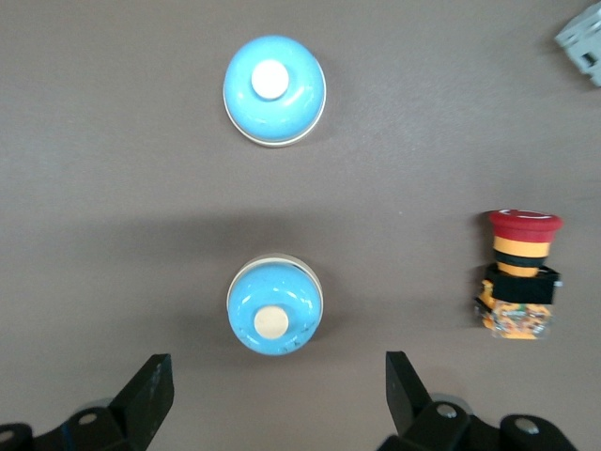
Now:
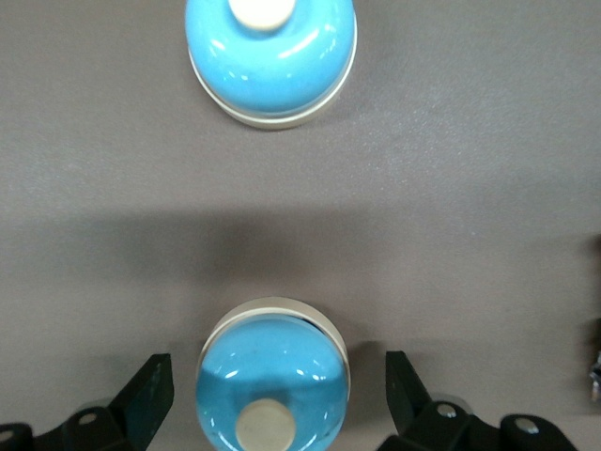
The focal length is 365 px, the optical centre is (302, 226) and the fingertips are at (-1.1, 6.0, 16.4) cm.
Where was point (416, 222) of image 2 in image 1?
[365, 205]
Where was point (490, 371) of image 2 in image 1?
[412, 301]
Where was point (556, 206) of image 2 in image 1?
[451, 196]
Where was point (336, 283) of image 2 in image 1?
[314, 245]
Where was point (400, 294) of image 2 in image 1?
[355, 252]
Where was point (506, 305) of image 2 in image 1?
[422, 258]
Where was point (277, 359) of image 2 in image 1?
[278, 285]
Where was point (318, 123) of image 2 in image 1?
[303, 143]
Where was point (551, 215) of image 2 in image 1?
[448, 202]
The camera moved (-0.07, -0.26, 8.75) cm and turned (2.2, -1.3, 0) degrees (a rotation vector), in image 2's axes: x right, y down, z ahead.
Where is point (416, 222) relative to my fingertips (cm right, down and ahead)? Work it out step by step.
Match in image 1: (365, 205)
Lens distortion: small
With the camera's turn undone = (365, 205) rotated by (-2.2, 1.3, 0) degrees = (373, 219)
Parallax in x = 373 - 416 = -43 px
Pixels from centre = 373 - 302 = 71 px
Depth = (focal length · move right - pixels from centre · move ahead) / parallax = (365 · (-0.07) - 71 · 8.75) / (-43) = (-25.55 - 621.25) / (-43) = -646.8 / (-43) = 15.0 cm
Right of the camera = (x - centre x) · depth / focal length = (416 - 302) · 15.0 / 365 = 4.7 cm
Down from the camera = (y - centre y) · depth / focal length = (222 - 226) · 15.0 / 365 = -0.2 cm
Offset = (right, down, depth) - fingertips = (4.7, -0.2, 15.0) - (-1.1, 6.0, 16.4) = (5.8, -6.2, -1.4) cm
Would the fingertips close on that exact spot? no
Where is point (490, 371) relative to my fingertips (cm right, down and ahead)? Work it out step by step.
Match in image 1: (412, 301)
Lens distortion: small
With the camera's turn undone = (412, 301) rotated by (-2.2, 1.3, 0) degrees = (422, 316)
Parallax in x = 422 - 490 = -68 px
Pixels from centre = 422 - 302 = 120 px
Depth = (focal length · move right - pixels from centre · move ahead) / parallax = (365 · (-0.07) - 120 · 8.75) / (-68) = (-25.55 - 1050) / (-68) = -1075.55 / (-68) = 15.8 cm
Right of the camera = (x - centre x) · depth / focal length = (490 - 302) · 15.8 / 365 = 8.1 cm
Down from the camera = (y - centre y) · depth / focal length = (371 - 226) · 15.8 / 365 = 6.3 cm
Offset = (right, down, depth) - fingertips = (8.1, 6.3, 15.8) - (-1.1, 6.0, 16.4) = (9.2, 0.3, -0.6) cm
Would the fingertips close on that exact spot? no
